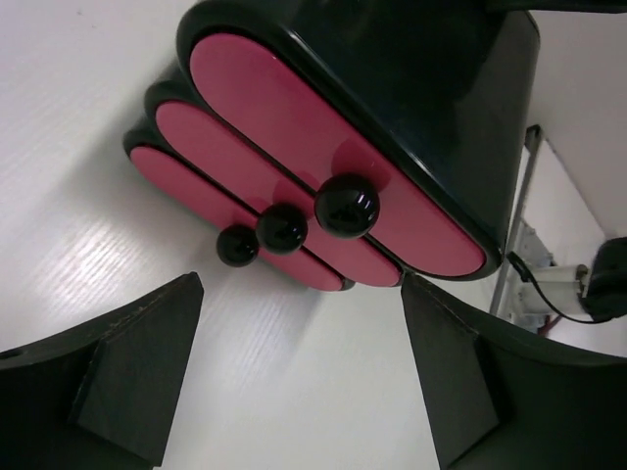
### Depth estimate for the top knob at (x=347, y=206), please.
The camera is 170 mm from the top knob at (x=347, y=206).

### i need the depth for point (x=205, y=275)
Roughly 285 mm.

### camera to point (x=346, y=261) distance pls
259 mm.

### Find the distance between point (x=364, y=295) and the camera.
I'd estimate 375 mm.

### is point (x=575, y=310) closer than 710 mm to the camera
Yes.

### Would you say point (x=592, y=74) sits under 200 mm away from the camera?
No.

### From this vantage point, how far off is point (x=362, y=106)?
Somewhere near 151 mm.

